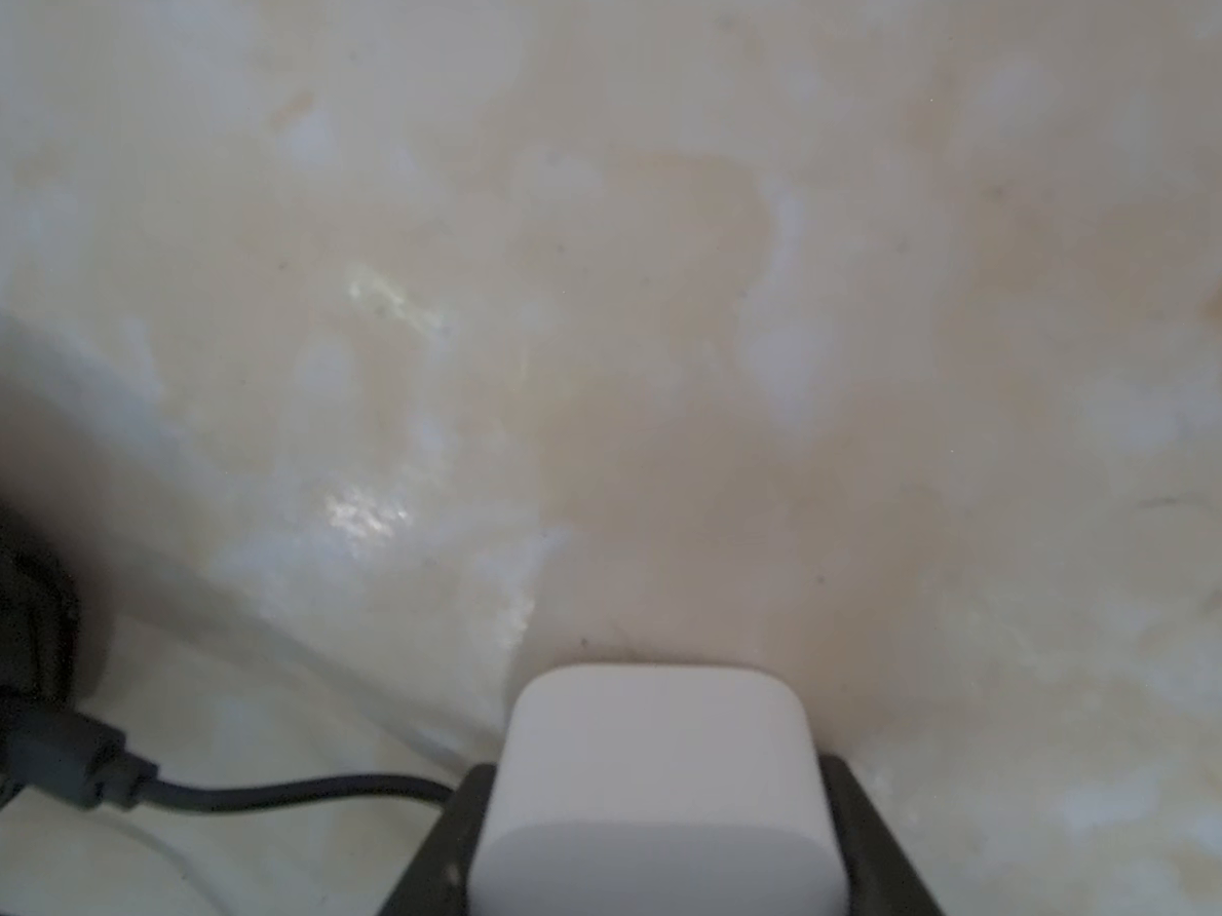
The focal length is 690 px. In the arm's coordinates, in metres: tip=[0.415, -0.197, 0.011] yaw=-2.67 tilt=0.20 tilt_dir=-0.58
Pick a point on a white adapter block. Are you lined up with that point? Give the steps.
White adapter block: at (659, 876)
Spot straight below the gripper: (661, 800)
Offset right in the picture ~ 0.002 m
Offset up in the picture ~ 0.015 m (measured parallel to the ground, though from here the point appears below the landing spot)
Picture right, in the arm's axes = (cos(yaw), sin(yaw)) = (cos(-2.67), sin(-2.67)) = (-0.891, -0.454)
Picture up, in the arm's axes = (-sin(yaw), cos(yaw)) = (0.454, -0.891)
Move = offset right * picture right + offset up * picture up = 0.002 * (-0.891, -0.454) + 0.015 * (0.454, -0.891) = (0.005, -0.014) m
New position = tip + move = (0.415, -0.197) + (0.005, -0.014) = (0.420, -0.211) m
Length of the move = sqrt(0.005**2 + (-0.014)**2) = 0.015 m
Lined up (within 0.02 m)? 0.015 < 0.02, so yes
